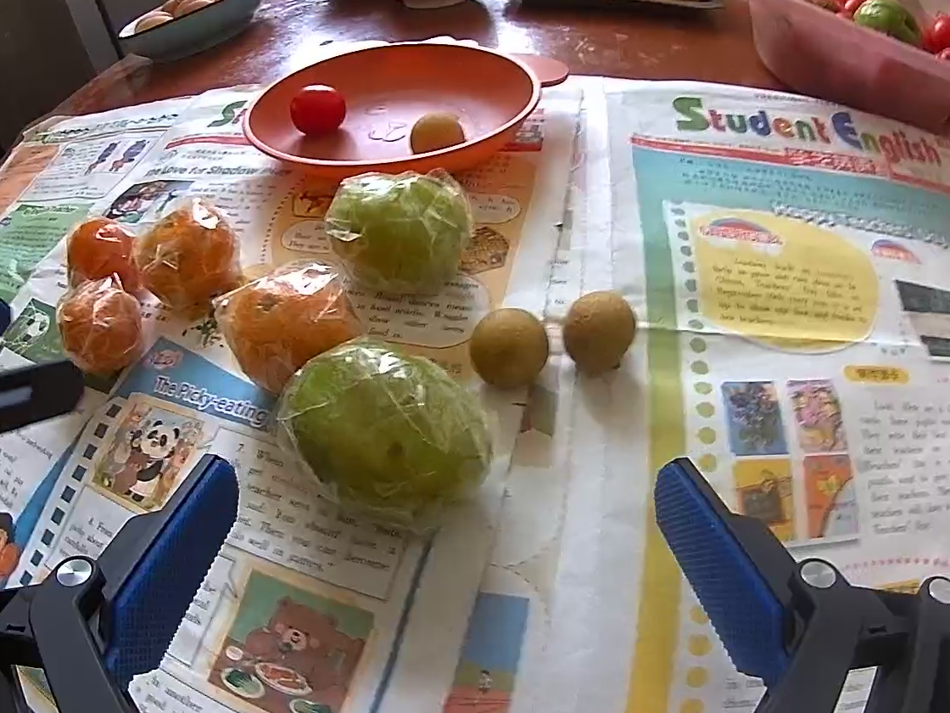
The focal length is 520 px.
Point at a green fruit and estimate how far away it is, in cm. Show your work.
Pixel: (397, 228)
Endpoints: (327, 233), (471, 233)
Span in the image = 471 − 327 = 144 px
True span ≈ 4.7 cm
Distance = focal length × true span ÷ span in the image = 520 × 4.7 ÷ 144 = 17.0 cm
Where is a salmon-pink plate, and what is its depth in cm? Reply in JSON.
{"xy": [392, 83], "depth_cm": 29.0}
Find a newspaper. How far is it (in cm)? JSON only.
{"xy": [364, 608], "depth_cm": 11.8}
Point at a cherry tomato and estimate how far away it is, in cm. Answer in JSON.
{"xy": [316, 110], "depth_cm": 25.4}
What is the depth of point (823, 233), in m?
0.181
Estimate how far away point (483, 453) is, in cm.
11.9
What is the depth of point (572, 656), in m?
0.105
